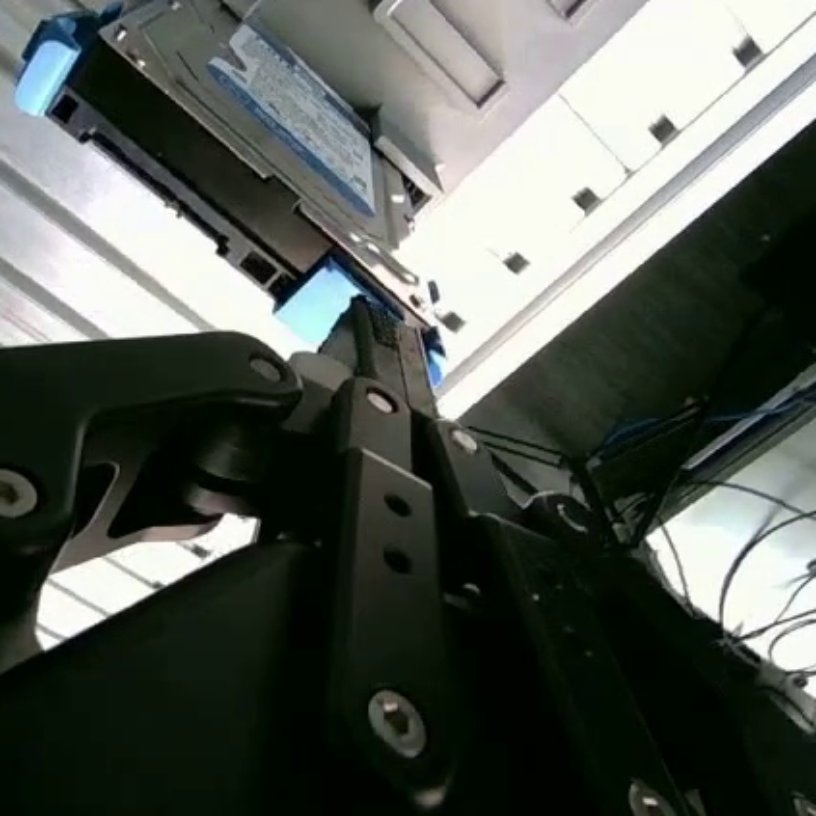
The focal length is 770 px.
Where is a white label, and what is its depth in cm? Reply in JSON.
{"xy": [276, 85], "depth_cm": 22.8}
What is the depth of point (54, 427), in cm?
8.4
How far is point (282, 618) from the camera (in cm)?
7.8
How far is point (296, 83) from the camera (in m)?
0.251
